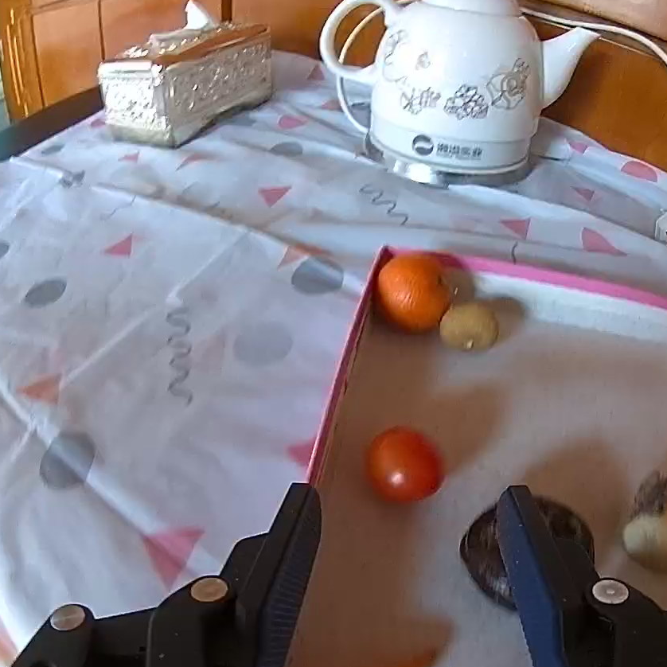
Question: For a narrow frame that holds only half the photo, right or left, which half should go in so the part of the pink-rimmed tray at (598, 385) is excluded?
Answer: Left.

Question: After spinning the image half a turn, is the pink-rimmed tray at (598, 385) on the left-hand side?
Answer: Yes.

